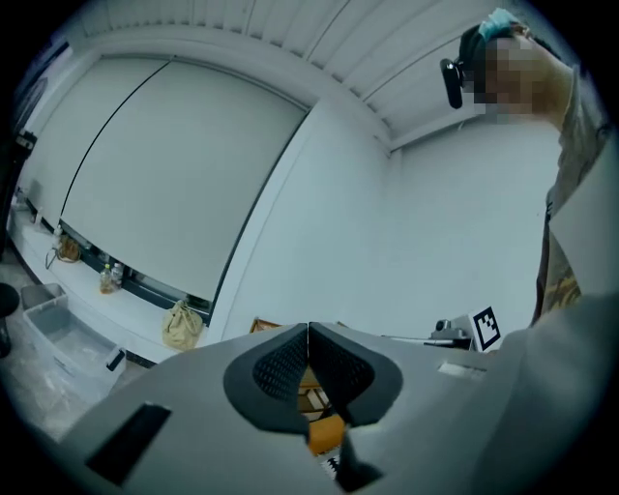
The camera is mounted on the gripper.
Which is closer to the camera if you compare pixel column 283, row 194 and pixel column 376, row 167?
Pixel column 283, row 194
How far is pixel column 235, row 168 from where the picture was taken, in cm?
96.2 centimeters
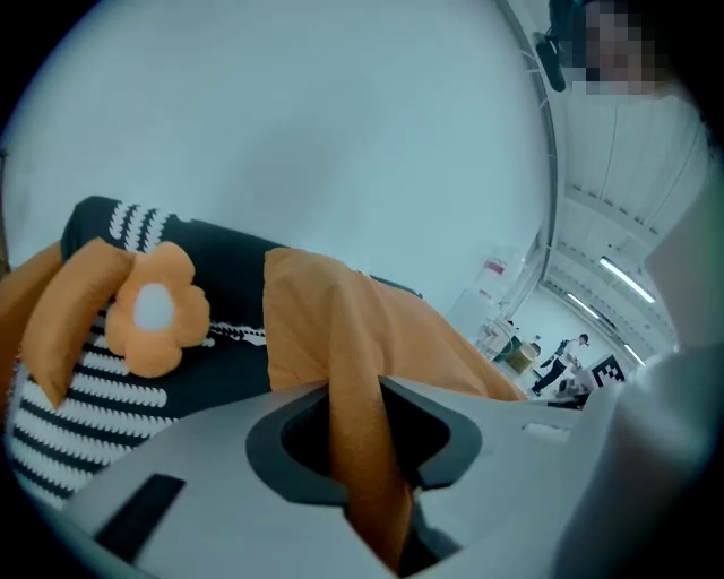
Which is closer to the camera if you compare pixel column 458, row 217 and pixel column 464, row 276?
Pixel column 458, row 217
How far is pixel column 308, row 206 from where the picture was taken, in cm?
52.3 centimeters
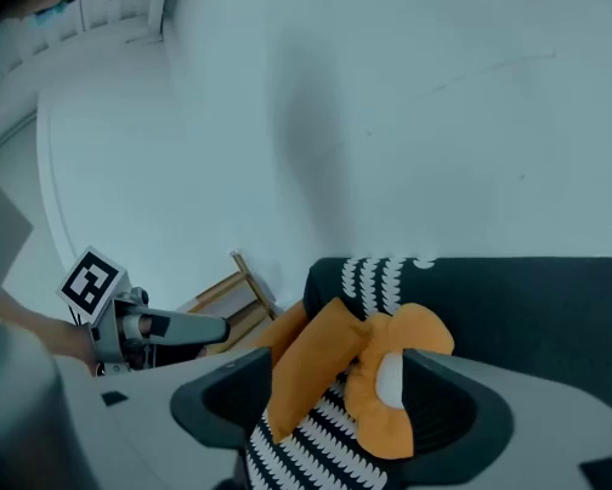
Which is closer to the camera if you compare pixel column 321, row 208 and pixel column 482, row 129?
Pixel column 482, row 129
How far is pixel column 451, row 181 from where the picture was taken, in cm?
25.0 centimeters
